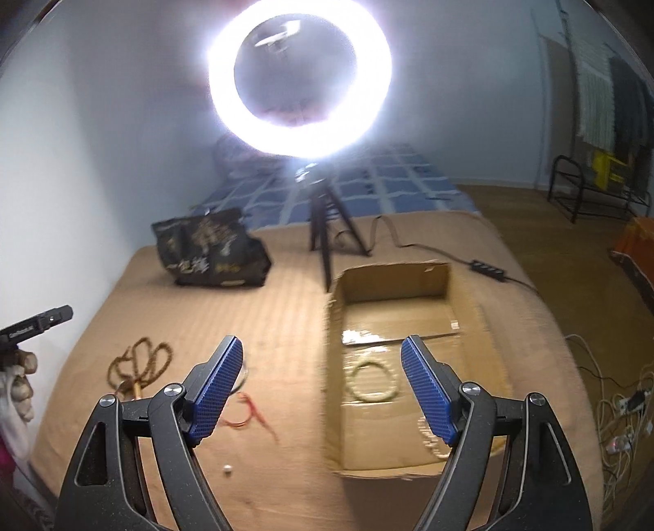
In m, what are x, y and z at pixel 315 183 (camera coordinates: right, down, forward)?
(-0.010, -0.134, 0.366)

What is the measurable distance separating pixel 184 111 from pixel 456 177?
1679mm

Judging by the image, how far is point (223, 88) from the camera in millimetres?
281

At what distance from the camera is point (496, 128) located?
3.938ft

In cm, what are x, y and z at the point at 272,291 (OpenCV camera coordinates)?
(-8.7, 3.5, 43.2)

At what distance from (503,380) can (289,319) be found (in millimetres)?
298

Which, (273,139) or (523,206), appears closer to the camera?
(273,139)

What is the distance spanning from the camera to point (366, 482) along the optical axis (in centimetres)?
18.1

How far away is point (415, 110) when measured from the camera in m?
1.257

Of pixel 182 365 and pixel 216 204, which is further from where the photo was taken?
pixel 216 204

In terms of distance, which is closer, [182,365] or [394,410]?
[394,410]

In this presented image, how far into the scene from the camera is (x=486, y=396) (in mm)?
63

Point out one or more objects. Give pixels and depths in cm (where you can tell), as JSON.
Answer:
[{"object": "pearl strand", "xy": [429, 442]}, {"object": "pale bangle", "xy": [373, 378]}, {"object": "cardboard box", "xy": [409, 269], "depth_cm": 33.4}, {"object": "red cord", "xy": [252, 414]}, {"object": "small pale bead", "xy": [228, 470], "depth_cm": 19.8}]

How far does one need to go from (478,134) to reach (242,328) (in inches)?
70.51

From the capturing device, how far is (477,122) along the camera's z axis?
3.975 ft

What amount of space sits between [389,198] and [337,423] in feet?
2.040

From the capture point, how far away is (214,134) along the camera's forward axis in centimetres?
104.9

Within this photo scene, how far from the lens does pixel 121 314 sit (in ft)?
1.423
